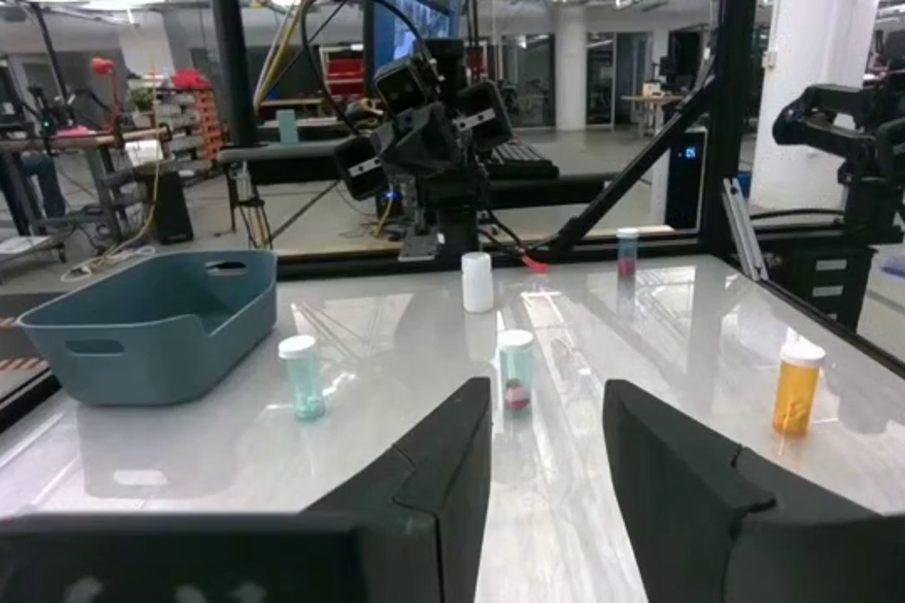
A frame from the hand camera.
<question>Tell the distance of the fingers tips to the round white cap at 800,353. Report lengths in inches.</question>
<answer>Around 13.1in to the round white cap at 800,353.</answer>
<question>Tell the distance of the fingers tips to the teal bin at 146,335. Report lengths in inches.</question>
<answer>Around 16.9in to the teal bin.</answer>
